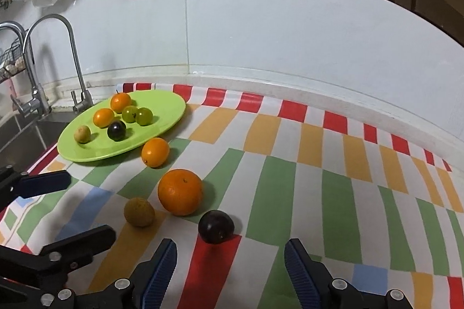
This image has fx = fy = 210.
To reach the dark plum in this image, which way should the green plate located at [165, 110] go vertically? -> down
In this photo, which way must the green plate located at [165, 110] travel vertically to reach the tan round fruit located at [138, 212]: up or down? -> down
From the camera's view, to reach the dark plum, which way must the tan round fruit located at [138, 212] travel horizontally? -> right
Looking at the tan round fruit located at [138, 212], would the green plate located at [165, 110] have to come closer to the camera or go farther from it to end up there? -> closer
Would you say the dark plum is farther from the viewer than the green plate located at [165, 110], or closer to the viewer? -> closer
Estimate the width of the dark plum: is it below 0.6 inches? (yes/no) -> no
